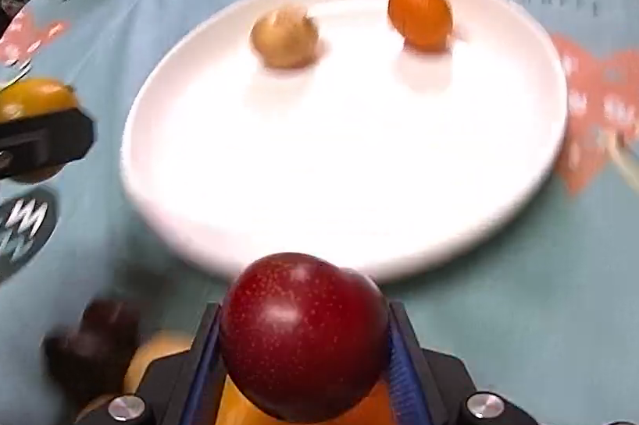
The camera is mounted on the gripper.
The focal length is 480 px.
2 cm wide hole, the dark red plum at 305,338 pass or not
no
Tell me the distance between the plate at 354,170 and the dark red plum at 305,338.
Around 16.6 cm, point to point.
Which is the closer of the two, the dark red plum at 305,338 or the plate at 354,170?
Looks like the dark red plum.
